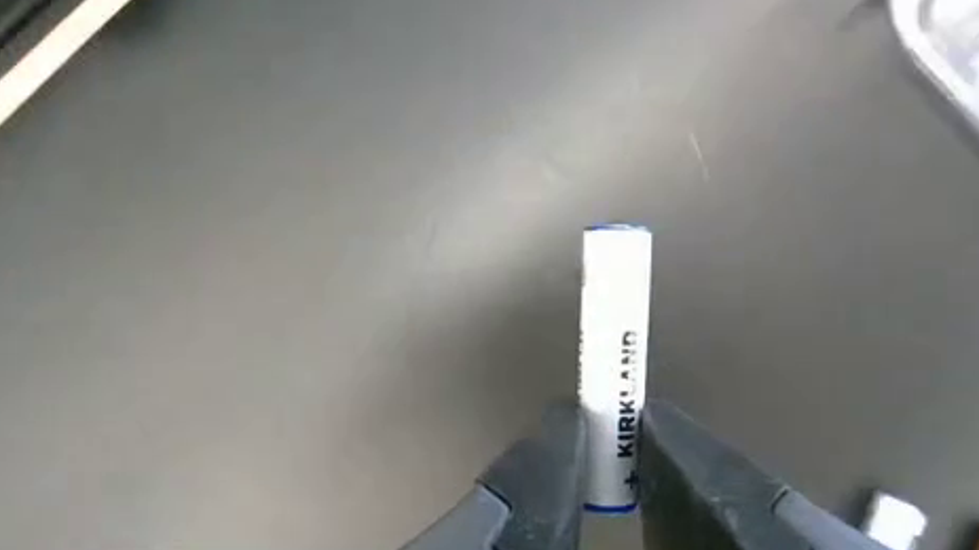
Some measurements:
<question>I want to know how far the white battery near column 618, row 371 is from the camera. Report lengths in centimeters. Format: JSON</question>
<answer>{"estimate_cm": 10}</answer>
